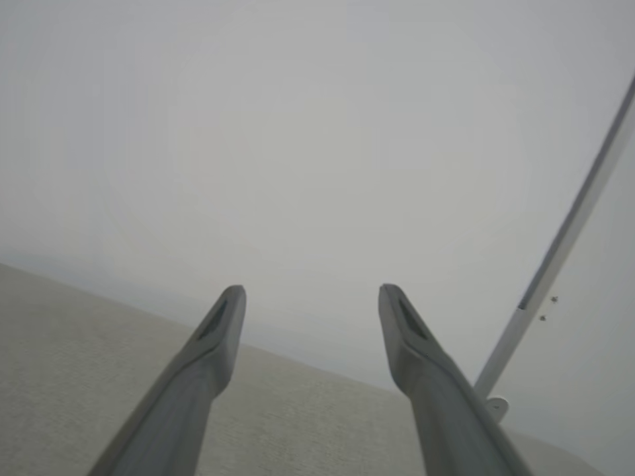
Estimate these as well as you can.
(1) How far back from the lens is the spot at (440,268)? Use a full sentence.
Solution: The spot at (440,268) has a depth from the camera of 490 millimeters.
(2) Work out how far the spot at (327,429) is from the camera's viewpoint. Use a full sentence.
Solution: The range from the camera to the spot at (327,429) is 324 millimeters.
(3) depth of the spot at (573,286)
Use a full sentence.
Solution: Measured from the camera, the spot at (573,286) is 517 millimeters away.
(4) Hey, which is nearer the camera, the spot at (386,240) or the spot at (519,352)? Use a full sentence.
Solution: When the spot at (386,240) and the spot at (519,352) are compared by distance to the camera, the closer is the spot at (386,240).
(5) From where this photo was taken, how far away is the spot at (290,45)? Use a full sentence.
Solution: The depth of the spot at (290,45) is 429 millimeters.
